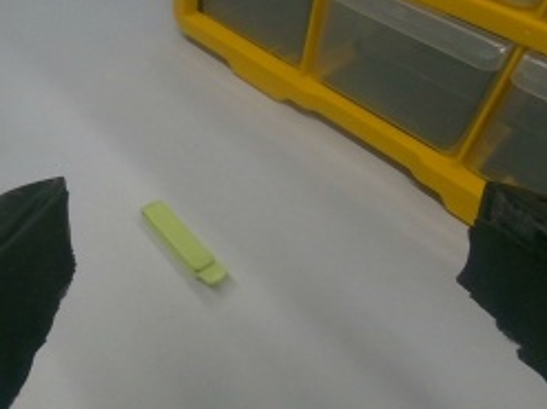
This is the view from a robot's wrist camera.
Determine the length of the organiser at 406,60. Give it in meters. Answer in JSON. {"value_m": 0.107}
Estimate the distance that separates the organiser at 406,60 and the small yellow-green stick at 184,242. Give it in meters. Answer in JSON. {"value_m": 0.166}
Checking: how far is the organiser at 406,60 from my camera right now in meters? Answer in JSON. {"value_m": 0.281}
